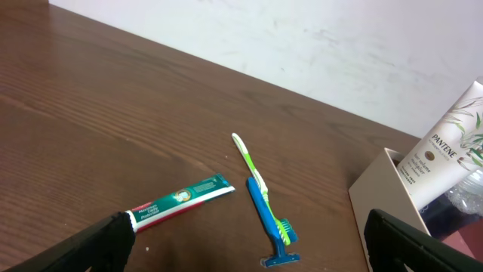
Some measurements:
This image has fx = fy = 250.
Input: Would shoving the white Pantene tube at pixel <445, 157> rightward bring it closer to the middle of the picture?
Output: No.
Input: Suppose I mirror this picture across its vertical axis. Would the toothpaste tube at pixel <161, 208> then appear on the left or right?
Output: Right.
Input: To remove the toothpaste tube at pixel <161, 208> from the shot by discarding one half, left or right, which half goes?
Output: Left.
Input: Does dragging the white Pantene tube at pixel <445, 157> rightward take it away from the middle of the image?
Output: Yes.
